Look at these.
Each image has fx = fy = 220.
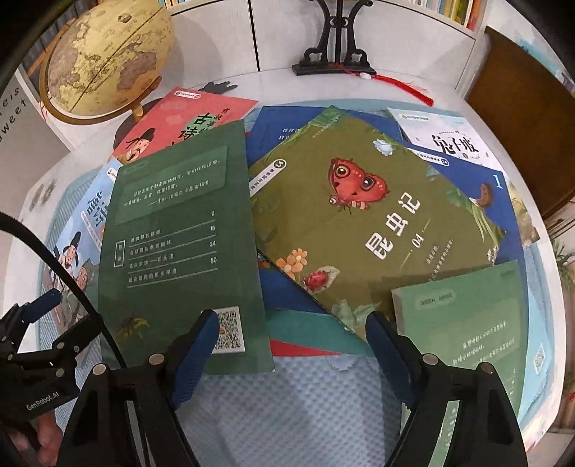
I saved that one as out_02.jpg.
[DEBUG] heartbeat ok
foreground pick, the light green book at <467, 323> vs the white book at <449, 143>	The light green book.
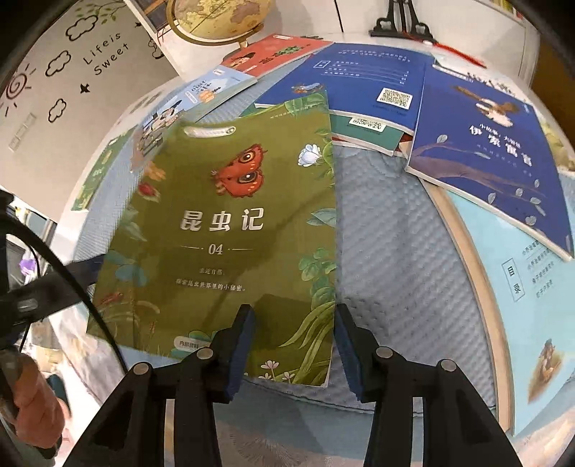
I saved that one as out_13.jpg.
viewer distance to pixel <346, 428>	9.1 centimetres.
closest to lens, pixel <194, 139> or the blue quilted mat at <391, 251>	The blue quilted mat at <391, 251>.
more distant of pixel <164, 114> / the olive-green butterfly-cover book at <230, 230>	Pixel <164, 114>.
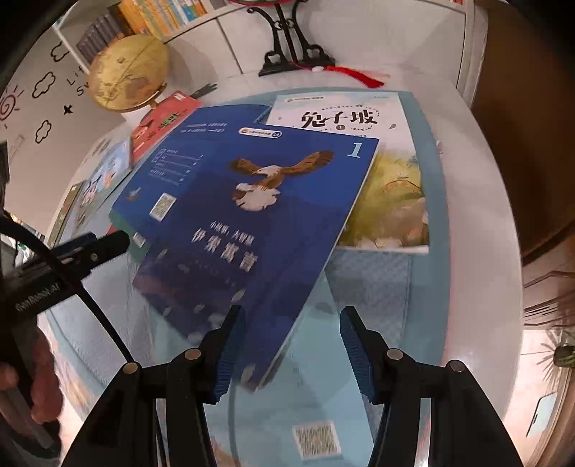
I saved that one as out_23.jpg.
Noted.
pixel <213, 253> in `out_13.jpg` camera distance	13.6 centimetres.
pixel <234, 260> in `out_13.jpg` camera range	13.3 centimetres.
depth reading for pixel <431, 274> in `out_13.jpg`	10.6 centimetres.
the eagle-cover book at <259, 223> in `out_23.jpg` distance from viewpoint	17.3 centimetres.
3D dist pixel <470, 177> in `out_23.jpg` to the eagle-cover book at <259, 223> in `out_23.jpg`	22.3 centimetres.
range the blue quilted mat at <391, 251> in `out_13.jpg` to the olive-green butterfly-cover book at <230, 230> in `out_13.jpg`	10.0 centimetres.
